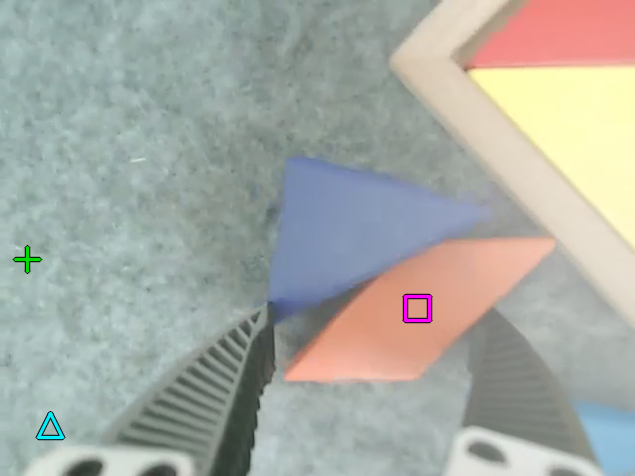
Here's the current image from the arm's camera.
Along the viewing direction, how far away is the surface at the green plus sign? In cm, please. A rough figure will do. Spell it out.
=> thirteen centimetres
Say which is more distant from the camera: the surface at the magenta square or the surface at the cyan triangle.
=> the surface at the cyan triangle
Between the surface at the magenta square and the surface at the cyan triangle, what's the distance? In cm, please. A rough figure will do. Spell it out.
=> twelve centimetres
